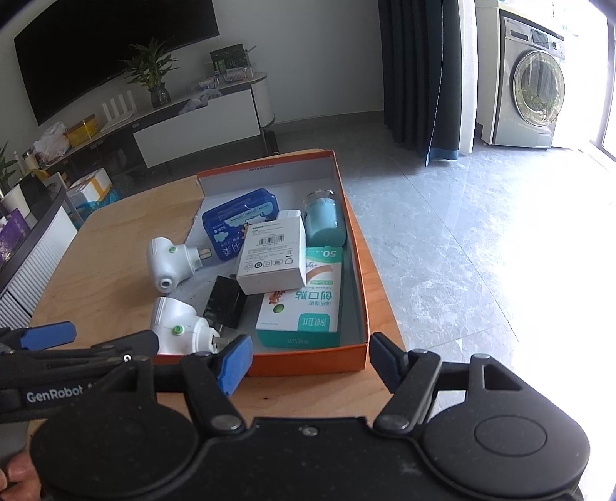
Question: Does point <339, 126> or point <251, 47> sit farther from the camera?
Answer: Point <339, 126>

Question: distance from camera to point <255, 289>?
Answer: 26.7 cm

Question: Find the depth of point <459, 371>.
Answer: 8.2 cm

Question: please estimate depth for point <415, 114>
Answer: 118.5 cm

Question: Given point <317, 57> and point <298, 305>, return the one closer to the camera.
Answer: Point <298, 305>

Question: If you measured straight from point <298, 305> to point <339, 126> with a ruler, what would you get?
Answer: 171.6 cm

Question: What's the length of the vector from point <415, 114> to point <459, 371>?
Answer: 143.9 cm

